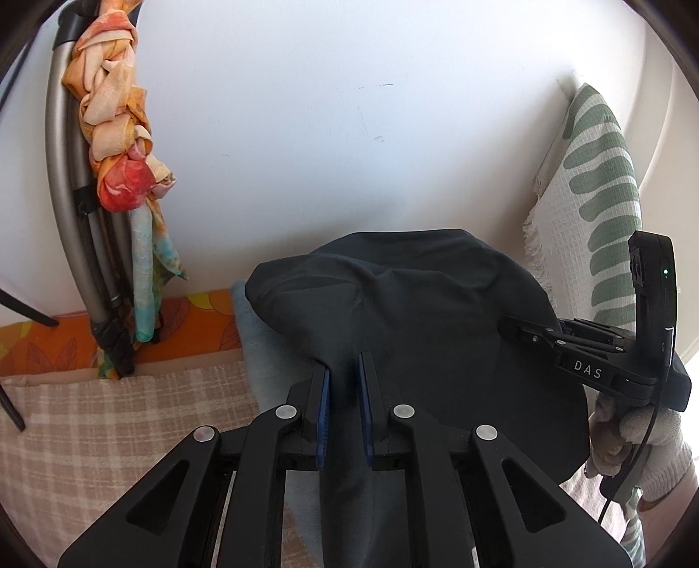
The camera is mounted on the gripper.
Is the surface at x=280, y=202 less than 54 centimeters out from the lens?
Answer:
yes
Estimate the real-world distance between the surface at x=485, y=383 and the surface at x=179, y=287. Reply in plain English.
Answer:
~30.4 centimeters
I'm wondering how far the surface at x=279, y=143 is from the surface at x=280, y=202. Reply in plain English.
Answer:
Just about 5.8 centimeters.
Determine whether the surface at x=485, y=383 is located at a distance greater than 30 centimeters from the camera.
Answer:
no
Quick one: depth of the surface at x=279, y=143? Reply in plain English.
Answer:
It's roughly 19.3 centimeters from the lens.
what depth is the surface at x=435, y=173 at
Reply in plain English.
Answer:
That's 27.7 centimeters.
